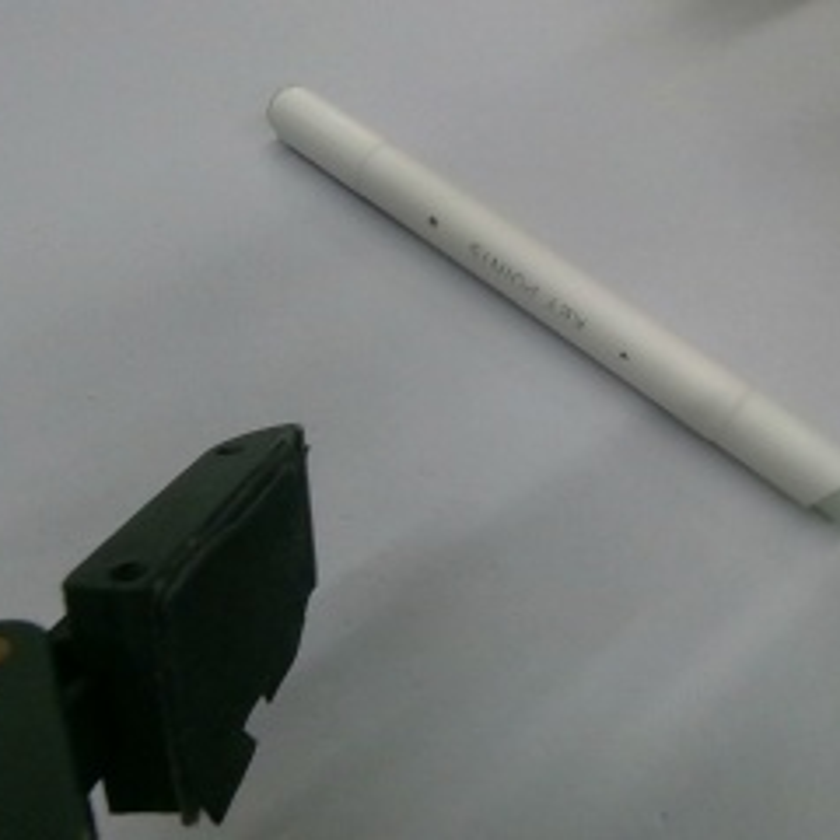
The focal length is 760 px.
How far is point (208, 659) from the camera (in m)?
0.069
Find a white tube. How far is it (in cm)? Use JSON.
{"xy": [652, 358], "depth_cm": 14.3}
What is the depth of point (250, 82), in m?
0.178
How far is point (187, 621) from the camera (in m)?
0.065
